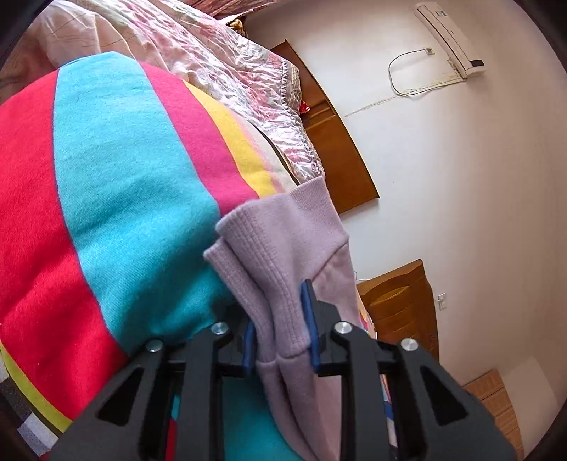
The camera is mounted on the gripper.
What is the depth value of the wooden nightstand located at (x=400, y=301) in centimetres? In camera coordinates, the wooden nightstand located at (x=400, y=301) has a depth of 150.9 cm.
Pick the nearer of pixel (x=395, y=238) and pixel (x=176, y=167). Checking pixel (x=395, y=238) against pixel (x=176, y=167), the one with less depth is pixel (x=176, y=167).
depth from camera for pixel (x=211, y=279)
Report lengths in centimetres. Judging by eye, pixel (x=211, y=279) is 9.6 cm from the camera.
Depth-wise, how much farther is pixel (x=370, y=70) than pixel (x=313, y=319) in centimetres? Measured from the camera, pixel (x=370, y=70) sits behind pixel (x=313, y=319) by 117.0 cm.
